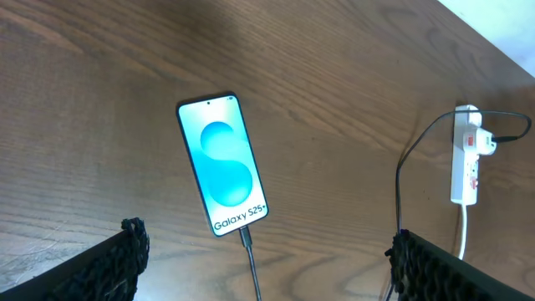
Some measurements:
How much space is there between your fingertips and the phone @ (x=209, y=114)?
Options: 23.9 centimeters | 9.0 centimeters | 14.7 centimeters
23.9 centimeters
